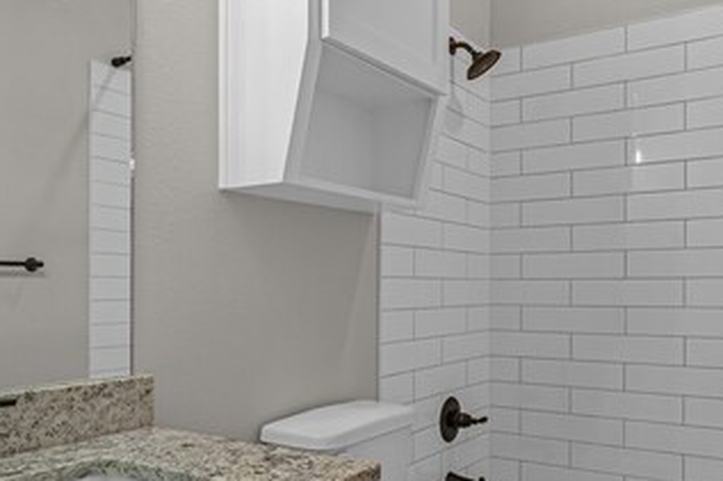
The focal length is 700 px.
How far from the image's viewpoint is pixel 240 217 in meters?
1.68

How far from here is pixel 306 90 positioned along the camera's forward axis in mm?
1516

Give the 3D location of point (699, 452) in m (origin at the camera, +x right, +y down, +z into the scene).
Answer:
(1.15, 0.72, 2.29)

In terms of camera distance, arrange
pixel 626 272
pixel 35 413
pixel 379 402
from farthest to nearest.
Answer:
pixel 626 272 > pixel 379 402 > pixel 35 413

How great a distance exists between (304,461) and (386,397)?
1.06 m

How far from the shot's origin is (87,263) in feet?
4.35

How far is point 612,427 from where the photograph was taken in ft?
8.08

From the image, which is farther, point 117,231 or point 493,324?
point 493,324

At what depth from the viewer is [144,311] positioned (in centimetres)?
144

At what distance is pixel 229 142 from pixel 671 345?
1.68 meters

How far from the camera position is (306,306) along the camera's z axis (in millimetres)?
1887

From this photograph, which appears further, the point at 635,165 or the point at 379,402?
the point at 635,165

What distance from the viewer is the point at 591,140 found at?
259cm

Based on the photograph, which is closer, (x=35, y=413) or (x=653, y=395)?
(x=35, y=413)

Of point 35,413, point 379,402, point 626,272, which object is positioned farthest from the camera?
point 626,272

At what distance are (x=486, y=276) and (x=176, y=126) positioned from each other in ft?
5.21

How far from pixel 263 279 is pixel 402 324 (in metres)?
0.67

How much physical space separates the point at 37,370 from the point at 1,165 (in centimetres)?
35

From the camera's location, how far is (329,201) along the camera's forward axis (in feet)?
5.94

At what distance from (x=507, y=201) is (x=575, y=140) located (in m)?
0.35

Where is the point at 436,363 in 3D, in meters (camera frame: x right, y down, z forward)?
(0.27, 0.44, 2.44)

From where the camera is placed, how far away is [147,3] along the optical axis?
1.48 metres

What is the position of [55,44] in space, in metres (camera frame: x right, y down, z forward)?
(-0.54, -0.34, 1.30)
